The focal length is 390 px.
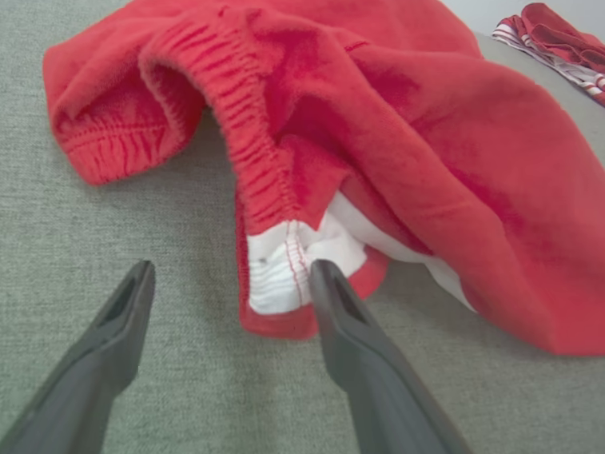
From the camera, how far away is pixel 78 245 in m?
0.121

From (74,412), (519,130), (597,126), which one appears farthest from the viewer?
(597,126)

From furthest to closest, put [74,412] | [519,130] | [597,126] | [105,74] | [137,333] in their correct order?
[597,126], [519,130], [105,74], [137,333], [74,412]

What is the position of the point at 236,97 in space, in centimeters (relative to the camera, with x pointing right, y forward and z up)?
(-1.8, 10.4, 3.5)

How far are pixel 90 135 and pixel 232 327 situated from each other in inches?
3.28

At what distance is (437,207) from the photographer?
13.6 centimetres

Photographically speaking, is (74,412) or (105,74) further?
(105,74)

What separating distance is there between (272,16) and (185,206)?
0.073 metres

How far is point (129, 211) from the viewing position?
0.137m

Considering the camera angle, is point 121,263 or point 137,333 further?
point 121,263

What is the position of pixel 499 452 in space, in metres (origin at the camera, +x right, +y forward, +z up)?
(0.072, 0.146, -0.083)

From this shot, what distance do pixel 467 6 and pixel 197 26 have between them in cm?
74.9

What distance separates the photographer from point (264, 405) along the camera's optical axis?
118 mm

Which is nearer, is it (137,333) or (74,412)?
(74,412)

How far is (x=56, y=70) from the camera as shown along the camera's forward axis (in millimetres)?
129

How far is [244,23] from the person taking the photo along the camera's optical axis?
11.0 cm

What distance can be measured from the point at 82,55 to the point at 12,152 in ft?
0.153

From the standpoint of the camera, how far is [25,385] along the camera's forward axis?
9.2 cm

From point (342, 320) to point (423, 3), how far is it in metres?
0.171

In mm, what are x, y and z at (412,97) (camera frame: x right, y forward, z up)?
(39, 150, 46)

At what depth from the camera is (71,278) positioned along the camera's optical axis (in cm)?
11.4

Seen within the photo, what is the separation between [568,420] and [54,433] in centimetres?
19.4

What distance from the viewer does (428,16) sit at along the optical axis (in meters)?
0.194
